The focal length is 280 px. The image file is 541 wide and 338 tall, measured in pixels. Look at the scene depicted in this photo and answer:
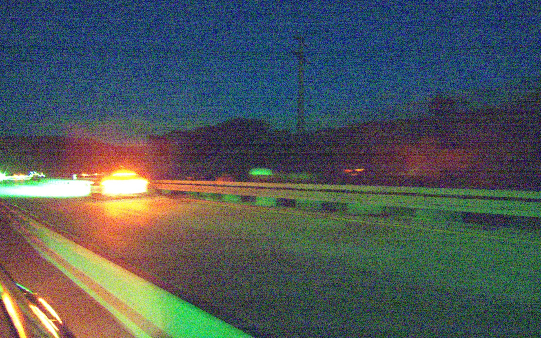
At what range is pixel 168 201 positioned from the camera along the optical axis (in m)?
12.8

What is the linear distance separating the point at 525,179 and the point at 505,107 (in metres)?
29.0

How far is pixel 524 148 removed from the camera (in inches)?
2131

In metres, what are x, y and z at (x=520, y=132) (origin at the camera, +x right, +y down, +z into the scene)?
(52.40, -7.19, 58.08)

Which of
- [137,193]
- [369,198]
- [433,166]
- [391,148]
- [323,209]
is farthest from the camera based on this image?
[391,148]

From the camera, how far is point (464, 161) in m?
57.8

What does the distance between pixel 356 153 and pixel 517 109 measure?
1426 inches

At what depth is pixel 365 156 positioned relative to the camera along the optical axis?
75.0m

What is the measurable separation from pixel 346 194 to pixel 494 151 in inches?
2565

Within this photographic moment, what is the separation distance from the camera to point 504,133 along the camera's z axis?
59763 mm

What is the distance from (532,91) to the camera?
2878 inches

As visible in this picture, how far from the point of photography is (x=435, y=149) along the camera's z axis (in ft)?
214

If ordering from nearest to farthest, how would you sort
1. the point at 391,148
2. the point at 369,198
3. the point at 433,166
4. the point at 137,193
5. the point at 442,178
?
1. the point at 369,198
2. the point at 137,193
3. the point at 442,178
4. the point at 433,166
5. the point at 391,148

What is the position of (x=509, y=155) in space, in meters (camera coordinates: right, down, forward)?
(47.23, -2.46, 54.67)

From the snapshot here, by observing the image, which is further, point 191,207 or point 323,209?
point 191,207

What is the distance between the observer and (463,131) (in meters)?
66.1

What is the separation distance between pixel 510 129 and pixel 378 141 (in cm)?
2784

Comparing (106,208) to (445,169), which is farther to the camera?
(445,169)

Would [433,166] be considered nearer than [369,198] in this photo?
No

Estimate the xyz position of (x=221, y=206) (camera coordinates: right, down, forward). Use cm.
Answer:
(-177, 146, 1111)

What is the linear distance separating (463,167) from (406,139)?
19.9 metres

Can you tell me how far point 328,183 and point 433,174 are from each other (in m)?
57.1

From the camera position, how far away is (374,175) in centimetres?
6477
